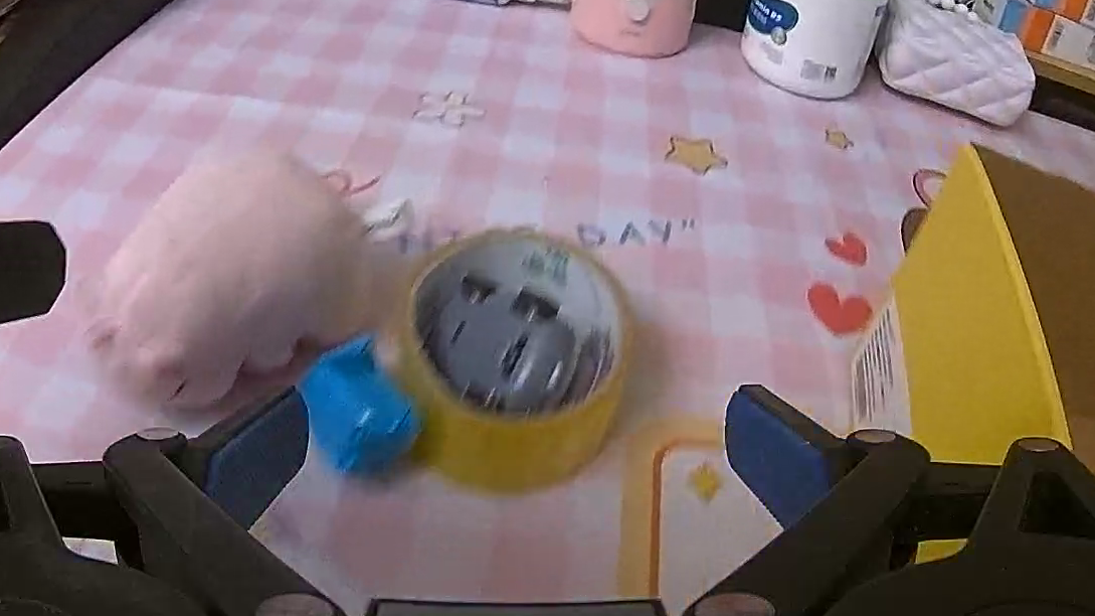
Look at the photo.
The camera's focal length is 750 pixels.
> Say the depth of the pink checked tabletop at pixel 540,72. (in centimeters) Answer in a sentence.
Relative to the camera, the pink checked tabletop at pixel 540,72 sits at a depth of 47.6 centimeters.
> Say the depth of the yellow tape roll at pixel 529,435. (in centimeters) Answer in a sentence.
Relative to the camera, the yellow tape roll at pixel 529,435 sits at a depth of 23.0 centimeters.
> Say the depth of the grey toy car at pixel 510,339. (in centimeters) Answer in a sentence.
Relative to the camera, the grey toy car at pixel 510,339 sits at a depth of 24.3 centimeters.
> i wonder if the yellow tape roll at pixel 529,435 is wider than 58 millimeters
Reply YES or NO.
YES
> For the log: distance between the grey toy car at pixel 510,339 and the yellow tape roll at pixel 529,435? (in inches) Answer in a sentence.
The straight-line distance between the grey toy car at pixel 510,339 and the yellow tape roll at pixel 529,435 is 1.3 inches.
